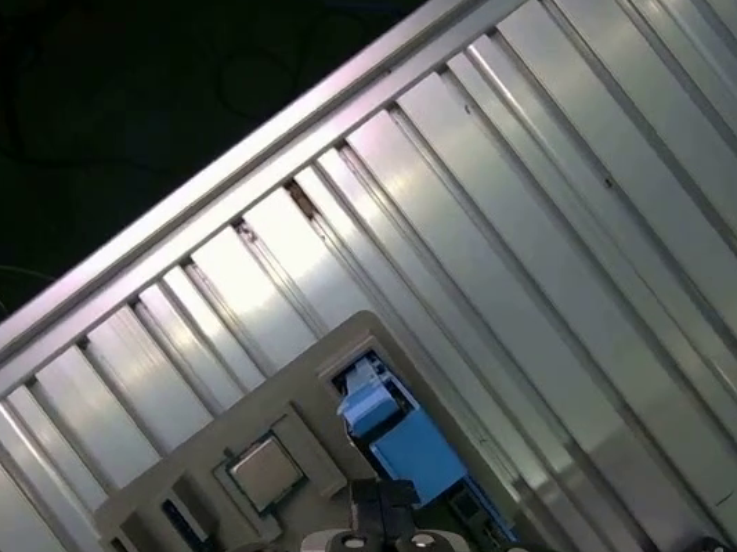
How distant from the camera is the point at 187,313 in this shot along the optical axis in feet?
1.088

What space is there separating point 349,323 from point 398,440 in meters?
0.154

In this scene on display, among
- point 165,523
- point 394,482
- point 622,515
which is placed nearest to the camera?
point 394,482

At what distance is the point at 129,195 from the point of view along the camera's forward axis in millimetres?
1144

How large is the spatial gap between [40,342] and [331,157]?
21.1 cm

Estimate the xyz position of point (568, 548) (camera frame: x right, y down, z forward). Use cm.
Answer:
(12.3, 16.8, 33.5)

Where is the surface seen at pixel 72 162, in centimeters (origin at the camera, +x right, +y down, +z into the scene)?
(-62.9, -24.1, 113.9)

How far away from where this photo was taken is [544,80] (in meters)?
0.354

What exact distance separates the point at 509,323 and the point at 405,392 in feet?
0.538

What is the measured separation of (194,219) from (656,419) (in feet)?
1.029

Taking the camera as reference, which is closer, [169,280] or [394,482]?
[394,482]

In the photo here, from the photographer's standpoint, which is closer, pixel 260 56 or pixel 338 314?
pixel 338 314

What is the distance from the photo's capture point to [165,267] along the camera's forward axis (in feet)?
1.088

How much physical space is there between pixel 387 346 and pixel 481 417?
2.90 inches

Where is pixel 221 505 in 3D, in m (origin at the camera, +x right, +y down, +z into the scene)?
(-0.086, 0.135, 0.313)

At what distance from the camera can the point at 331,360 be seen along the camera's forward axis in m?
0.321

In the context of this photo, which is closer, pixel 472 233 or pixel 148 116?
pixel 472 233

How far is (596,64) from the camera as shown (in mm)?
358

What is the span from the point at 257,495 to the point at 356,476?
57mm

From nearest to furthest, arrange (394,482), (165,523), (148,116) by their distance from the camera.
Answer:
(394,482) → (165,523) → (148,116)

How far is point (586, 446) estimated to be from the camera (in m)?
0.340

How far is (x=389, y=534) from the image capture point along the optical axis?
0.414 ft

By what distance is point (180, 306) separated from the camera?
1.088 feet
